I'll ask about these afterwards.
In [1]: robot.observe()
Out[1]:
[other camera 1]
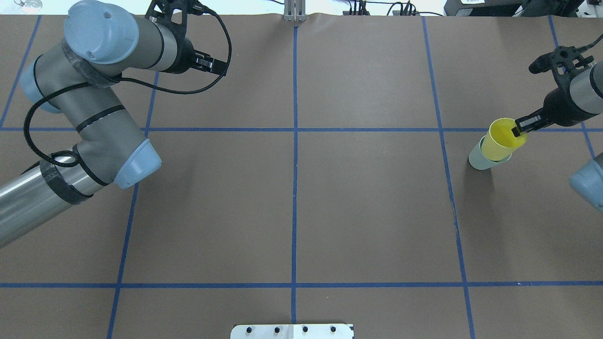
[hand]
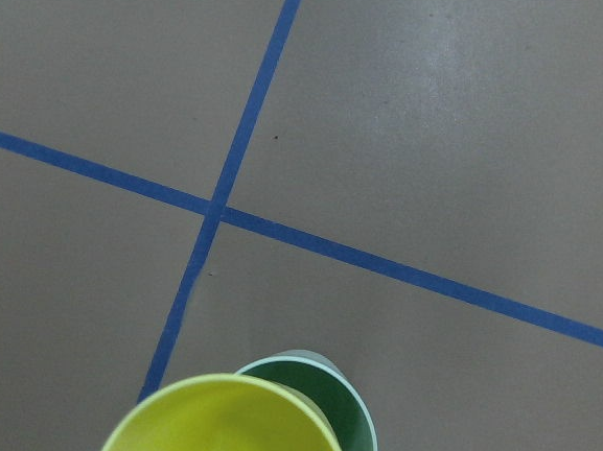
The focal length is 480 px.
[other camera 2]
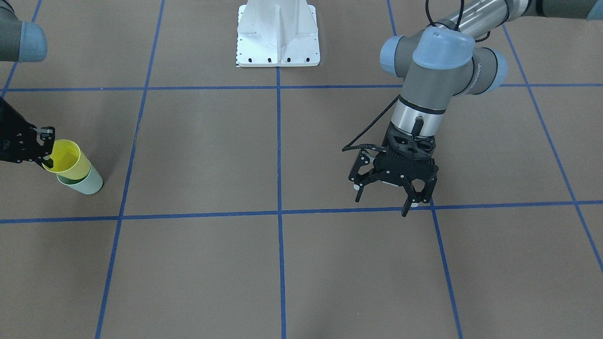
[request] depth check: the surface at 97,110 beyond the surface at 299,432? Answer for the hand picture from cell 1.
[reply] yes
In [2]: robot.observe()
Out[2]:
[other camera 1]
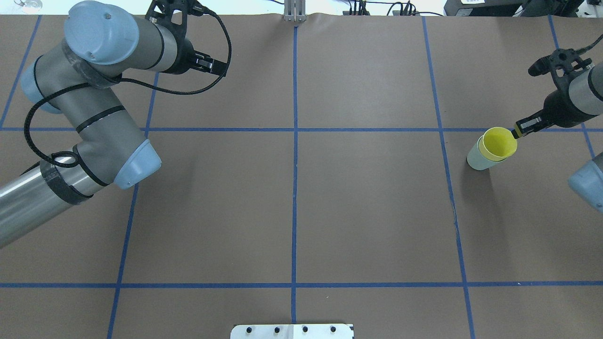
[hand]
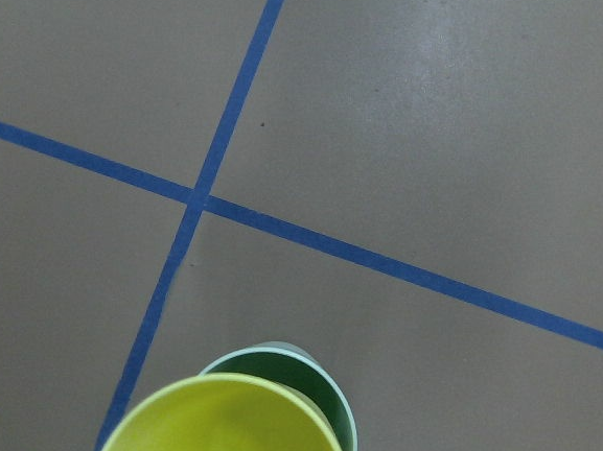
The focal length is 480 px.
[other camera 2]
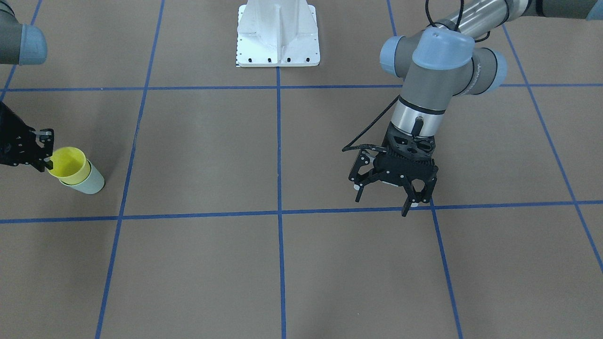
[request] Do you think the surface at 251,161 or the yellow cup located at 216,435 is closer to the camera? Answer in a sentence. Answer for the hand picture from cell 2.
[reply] The yellow cup located at 216,435 is closer.
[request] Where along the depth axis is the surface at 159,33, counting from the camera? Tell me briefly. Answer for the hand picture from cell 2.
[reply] 304 mm, roughly.
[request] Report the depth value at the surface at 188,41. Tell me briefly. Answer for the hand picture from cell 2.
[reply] About 304 mm from the camera.
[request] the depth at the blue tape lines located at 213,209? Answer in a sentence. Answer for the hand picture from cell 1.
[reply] I'd estimate 305 mm.
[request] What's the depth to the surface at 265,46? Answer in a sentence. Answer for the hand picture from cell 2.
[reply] It's about 304 mm away.
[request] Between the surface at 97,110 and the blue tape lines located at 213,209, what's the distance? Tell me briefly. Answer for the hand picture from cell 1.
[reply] Approximately 99 mm.
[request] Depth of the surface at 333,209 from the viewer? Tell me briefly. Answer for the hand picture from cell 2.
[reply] Estimated at 296 mm.
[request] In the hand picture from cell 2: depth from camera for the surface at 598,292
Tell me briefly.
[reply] 293 mm.
